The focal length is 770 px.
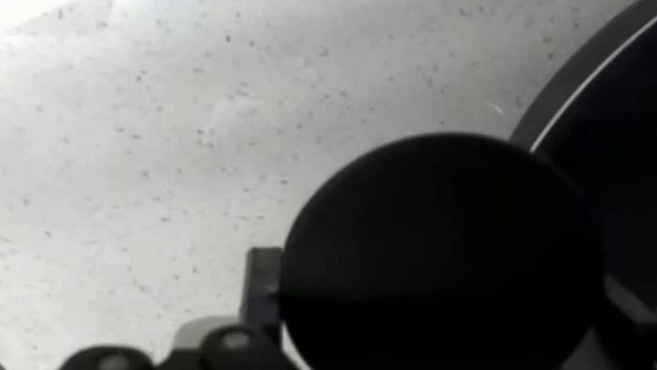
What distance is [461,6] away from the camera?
291mm

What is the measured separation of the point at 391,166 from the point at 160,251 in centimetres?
20.5

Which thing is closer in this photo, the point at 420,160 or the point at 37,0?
the point at 420,160

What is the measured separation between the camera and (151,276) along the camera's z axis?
0.332m

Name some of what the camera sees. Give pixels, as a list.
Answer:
- metal-rimmed clear glass lid (225, 67)

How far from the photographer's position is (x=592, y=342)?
151mm

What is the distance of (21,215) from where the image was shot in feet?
1.047

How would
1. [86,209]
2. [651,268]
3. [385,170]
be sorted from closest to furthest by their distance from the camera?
[385,170] < [651,268] < [86,209]

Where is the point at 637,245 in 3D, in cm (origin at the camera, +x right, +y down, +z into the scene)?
(10.4, 2.1, 27.0)

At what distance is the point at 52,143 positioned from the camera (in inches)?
12.07

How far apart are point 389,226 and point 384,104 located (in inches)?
6.55

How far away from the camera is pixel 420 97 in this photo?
0.996ft

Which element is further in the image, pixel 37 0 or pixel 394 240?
pixel 37 0

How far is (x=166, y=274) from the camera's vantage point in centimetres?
33.2

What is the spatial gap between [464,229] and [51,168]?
0.715ft

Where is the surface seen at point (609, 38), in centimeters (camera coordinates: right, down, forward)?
(9.0, -4.7, 25.8)

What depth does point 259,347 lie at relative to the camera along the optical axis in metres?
0.117

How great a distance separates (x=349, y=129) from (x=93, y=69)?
0.336 ft
